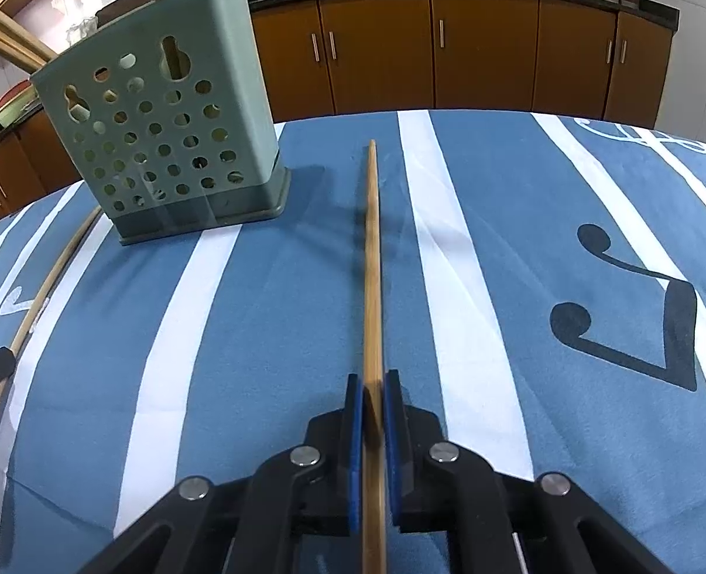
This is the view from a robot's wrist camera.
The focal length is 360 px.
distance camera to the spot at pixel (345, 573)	0.087 m
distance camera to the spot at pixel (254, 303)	0.168 m
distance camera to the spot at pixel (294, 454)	0.079 m
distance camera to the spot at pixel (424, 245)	0.180 m
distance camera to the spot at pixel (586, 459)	0.097 m
